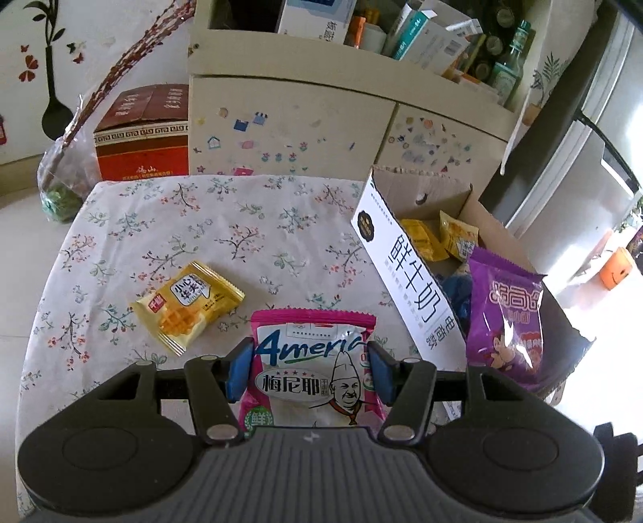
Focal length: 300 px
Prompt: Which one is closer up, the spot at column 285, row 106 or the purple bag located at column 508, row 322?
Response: The purple bag located at column 508, row 322, it seems.

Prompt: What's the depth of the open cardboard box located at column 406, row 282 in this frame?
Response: Around 28.0 centimetres.

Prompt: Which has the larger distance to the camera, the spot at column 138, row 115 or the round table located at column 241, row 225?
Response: I'd go with the spot at column 138, row 115.

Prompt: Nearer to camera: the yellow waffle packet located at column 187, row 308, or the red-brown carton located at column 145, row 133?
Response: The yellow waffle packet is closer.

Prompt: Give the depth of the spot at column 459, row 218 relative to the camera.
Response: 42.5 centimetres, roughly.

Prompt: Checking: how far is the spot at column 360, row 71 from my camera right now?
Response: Its depth is about 30.7 centimetres.

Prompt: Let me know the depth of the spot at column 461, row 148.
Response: 42.5 centimetres from the camera.

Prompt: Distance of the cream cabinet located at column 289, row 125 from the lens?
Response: The depth is 35.4 centimetres.

